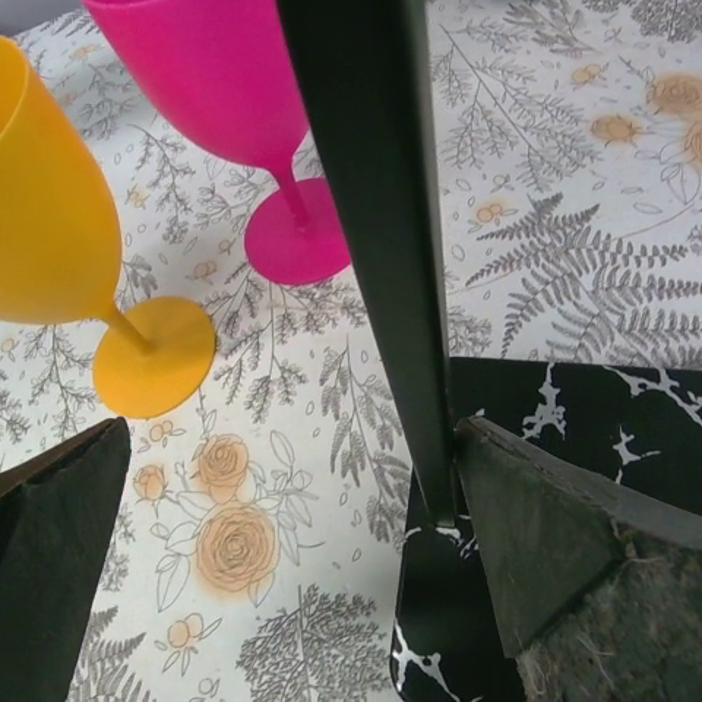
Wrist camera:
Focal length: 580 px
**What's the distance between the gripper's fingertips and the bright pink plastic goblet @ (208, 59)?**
12.8 cm

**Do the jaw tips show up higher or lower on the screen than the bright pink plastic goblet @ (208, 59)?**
lower

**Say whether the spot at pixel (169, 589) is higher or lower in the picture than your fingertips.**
lower

